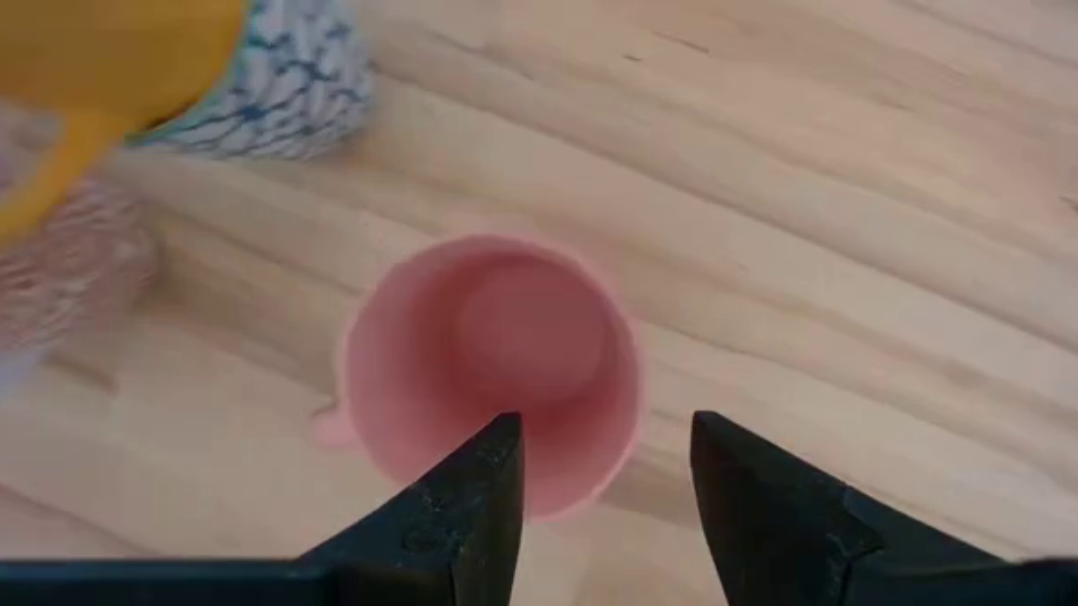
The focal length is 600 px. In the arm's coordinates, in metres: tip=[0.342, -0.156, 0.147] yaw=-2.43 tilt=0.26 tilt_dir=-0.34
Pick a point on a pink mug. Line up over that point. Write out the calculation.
Pink mug: pixel (492, 334)
Where the gripper would land: (631, 334)
Error right in the image ≈ -0.062 m
Error up in the image ≈ -0.001 m
Image right, in the arm's axes = (cos(yaw), sin(yaw)) = (cos(-2.43), sin(-2.43)) = (-0.757, -0.653)
Image up, in the arm's axes = (-sin(yaw), cos(yaw)) = (0.653, -0.757)
Move = error right × image right + error up × image up = -0.062 × (-0.757, -0.653) + (-0.001) × (0.653, -0.757) = (0.046, 0.041) m
Target = tip + move = (0.342, -0.156) + (0.046, 0.041) = (0.388, -0.115) m
Distance to move = √(0.046² + 0.041²) = 0.062 m
Lined up before moving (within 0.02 m)? 0.062 ≥ 0.02, so no
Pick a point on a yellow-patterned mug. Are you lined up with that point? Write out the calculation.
Yellow-patterned mug: pixel (223, 79)
Where the gripper would land: (631, 334)
Error right in the image ≈ -0.108 m
Error up in the image ≈ 0.080 m
Image right, in the arm's axes = (cos(yaw), sin(yaw)) = (cos(-2.43), sin(-2.43)) = (-0.757, -0.653)
Image up, in the arm's axes = (-sin(yaw), cos(yaw)) = (0.653, -0.757)
Move = error right × image right + error up × image up = -0.108 × (-0.757, -0.653) + 0.080 × (0.653, -0.757) = (0.134, 0.010) m
Target = tip + move = (0.342, -0.156) + (0.134, 0.010) = (0.476, -0.146) m
Distance to move = √(0.134² + 0.010²) = 0.134 m
Lined up (within 0.02 m)? 0.134 ≥ 0.02, so no
